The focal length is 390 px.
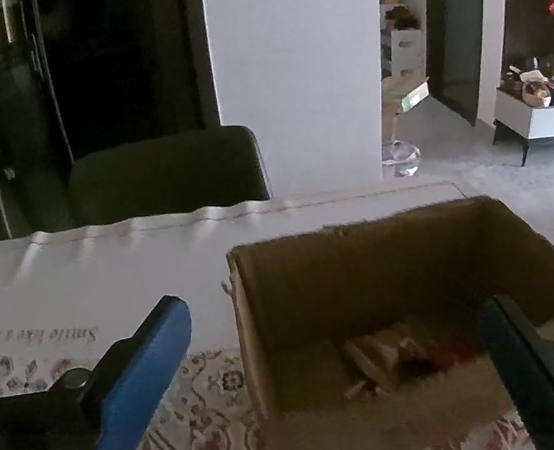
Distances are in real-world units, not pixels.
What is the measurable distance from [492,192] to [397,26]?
2.17 meters

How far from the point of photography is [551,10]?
1.69 m

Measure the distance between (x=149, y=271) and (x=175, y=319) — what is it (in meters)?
0.46

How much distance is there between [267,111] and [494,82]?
175.8cm

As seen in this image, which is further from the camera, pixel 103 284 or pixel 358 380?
pixel 103 284

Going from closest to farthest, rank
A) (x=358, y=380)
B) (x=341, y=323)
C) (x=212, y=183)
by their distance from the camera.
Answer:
(x=358, y=380), (x=341, y=323), (x=212, y=183)

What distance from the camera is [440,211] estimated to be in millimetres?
306

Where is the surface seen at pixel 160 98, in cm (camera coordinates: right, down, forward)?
(-48.9, -50.2, 146.5)

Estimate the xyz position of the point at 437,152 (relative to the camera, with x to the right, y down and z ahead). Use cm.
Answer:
(102.5, -46.2, 229.8)

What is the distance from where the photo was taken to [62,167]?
58.78 inches

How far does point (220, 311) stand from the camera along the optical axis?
456mm

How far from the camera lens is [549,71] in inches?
73.95

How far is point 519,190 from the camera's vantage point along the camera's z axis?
1.81 metres

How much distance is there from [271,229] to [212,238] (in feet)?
0.30

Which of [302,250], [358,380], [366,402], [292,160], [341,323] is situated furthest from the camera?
[292,160]

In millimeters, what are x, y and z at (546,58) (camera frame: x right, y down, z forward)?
(1743, -1083, 1896)

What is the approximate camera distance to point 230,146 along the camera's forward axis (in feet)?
2.15

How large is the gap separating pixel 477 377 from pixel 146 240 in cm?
52.3

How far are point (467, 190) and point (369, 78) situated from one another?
0.86 m

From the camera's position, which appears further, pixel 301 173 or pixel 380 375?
pixel 301 173

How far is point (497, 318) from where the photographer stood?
90 millimetres

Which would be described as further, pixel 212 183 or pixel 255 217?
pixel 212 183

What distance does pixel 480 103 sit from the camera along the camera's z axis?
237.0cm
